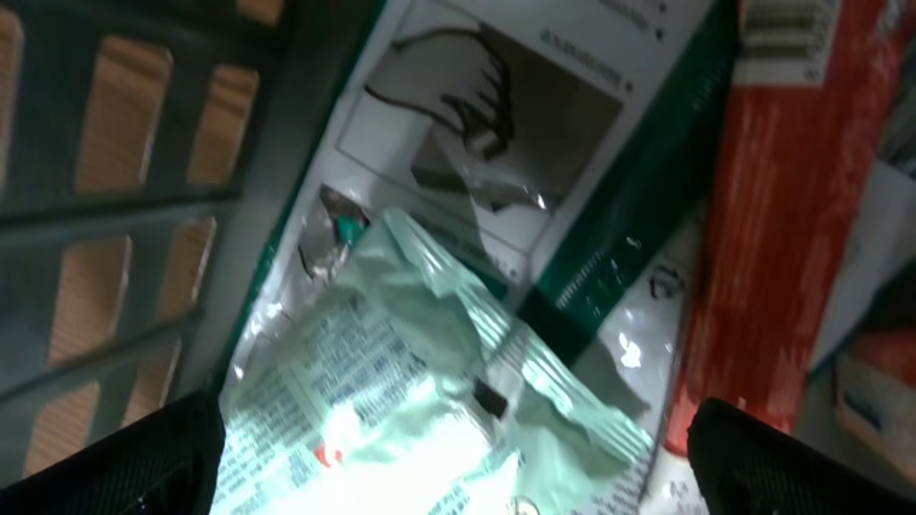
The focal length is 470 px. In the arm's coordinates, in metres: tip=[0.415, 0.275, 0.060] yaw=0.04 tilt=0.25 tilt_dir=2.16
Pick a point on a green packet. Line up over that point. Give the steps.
Green packet: at (411, 409)
Spot straight below the gripper: (460, 408)
Offset right in the image ≈ -0.010 m
Offset up in the image ≈ -0.001 m
Image right, in the arm's axes = (cos(yaw), sin(yaw)) = (cos(0.04), sin(0.04)) = (0.999, 0.040)
Image up, in the arm's axes = (-sin(yaw), cos(yaw)) = (-0.040, 0.999)
Move = offset right × image right + offset up × image up = -0.010 × (0.999, 0.040) + (-0.001) × (-0.040, 0.999) = (-0.010, -0.001) m
Goal = tip + move = (0.415, 0.275) + (-0.010, -0.001) = (0.405, 0.274) m
Length of the move = √((-0.010)² + (-0.001)²) = 0.010 m
Lined up before the move (within 0.02 m)? 0.010 < 0.02, so yes
